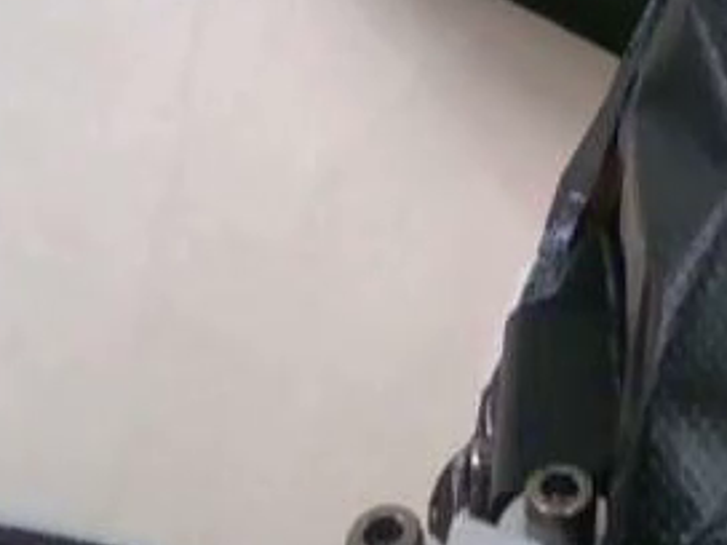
please estimate depth for the spot at pixel (x=60, y=164)
Use cm. Roughly is fine.
=> roughly 49cm
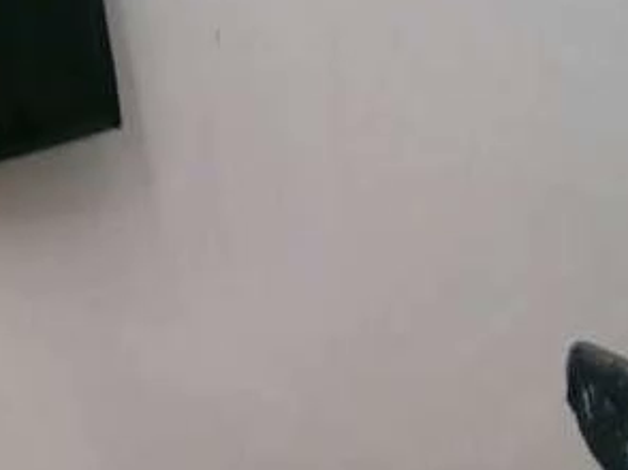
please estimate depth for the spot at pixel (x=411, y=334)
Use cm. Roughly is fine.
=> roughly 67cm
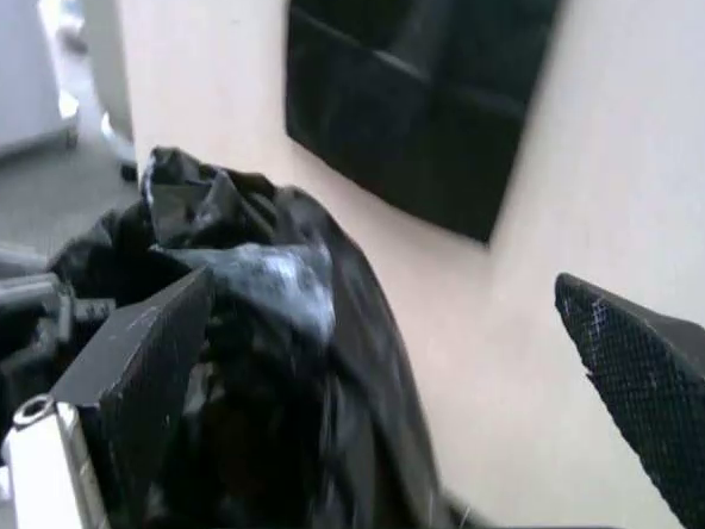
please estimate depth for the spot at pixel (x=503, y=24)
Use cm. Roughly is fine.
=> roughly 35cm
